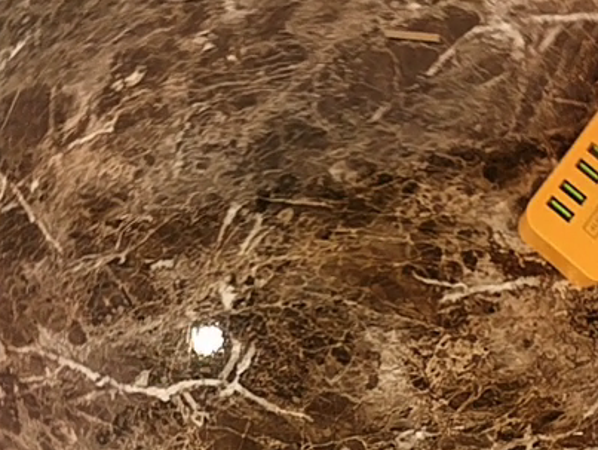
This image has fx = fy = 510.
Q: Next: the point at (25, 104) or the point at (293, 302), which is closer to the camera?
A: point at (293, 302)
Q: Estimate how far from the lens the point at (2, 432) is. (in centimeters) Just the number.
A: 31.7
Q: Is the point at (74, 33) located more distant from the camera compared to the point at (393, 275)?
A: yes
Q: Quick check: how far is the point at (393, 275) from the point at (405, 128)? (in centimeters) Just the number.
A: 7.6
